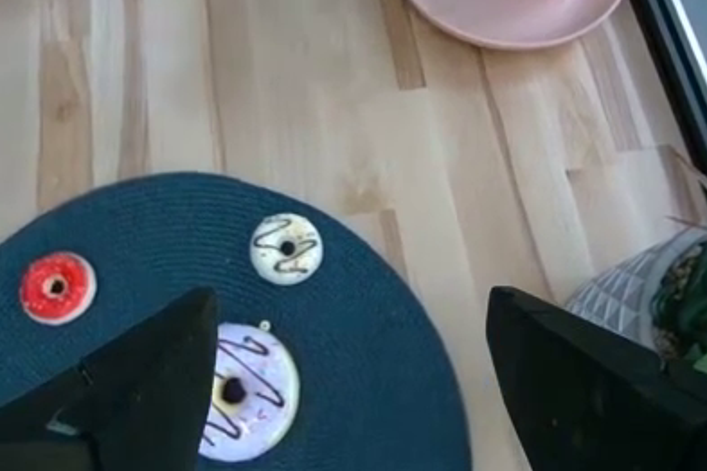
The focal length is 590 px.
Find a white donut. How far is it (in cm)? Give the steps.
Pixel: (286, 248)
Endpoints: (250, 249), (322, 249)
Apparent size = 322 − 250 = 72 px
True size ≈ 4.9 cm
Depth = focal length × true size / apparent size = 590 × 4.9 / 72 = 40.2 cm
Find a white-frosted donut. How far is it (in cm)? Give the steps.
Pixel: (254, 373)
Endpoints: (243, 460), (264, 331)
Apparent size = √((264 − 243)² + (460 − 331)²) = 131 px
True size ≈ 7.8 cm
Depth = focal length × true size / apparent size = 590 × 7.8 / 131 = 35.1 cm
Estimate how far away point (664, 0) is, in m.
0.470
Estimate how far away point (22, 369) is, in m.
0.389
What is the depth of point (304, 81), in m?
0.464
